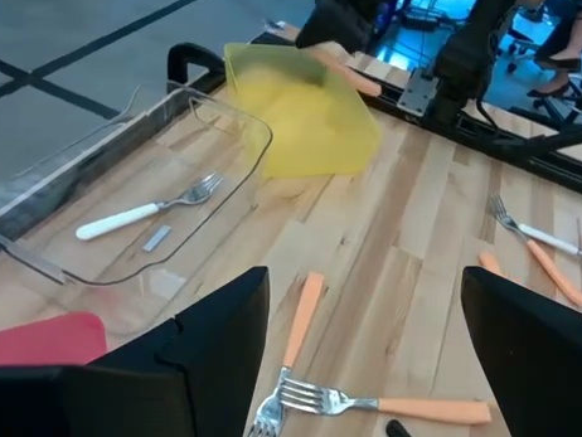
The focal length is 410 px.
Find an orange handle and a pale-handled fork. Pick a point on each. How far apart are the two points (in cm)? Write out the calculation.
Orange handle: pixel (460, 412), depth ~ 38.4 cm
Pale-handled fork: pixel (272, 416), depth ~ 35.3 cm
Offset across the image ~ 17.4 cm
Depth offset = 38.4 - 35.3 = 3.1 cm
Straight-line distance = sqrt(offset across the image**2 + depth offset**2) = sqrt(17.4**2 + 3.1**2) = 17.7 cm
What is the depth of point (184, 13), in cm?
260.4
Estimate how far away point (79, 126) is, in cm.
171.2
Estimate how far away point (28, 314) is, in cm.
36.7
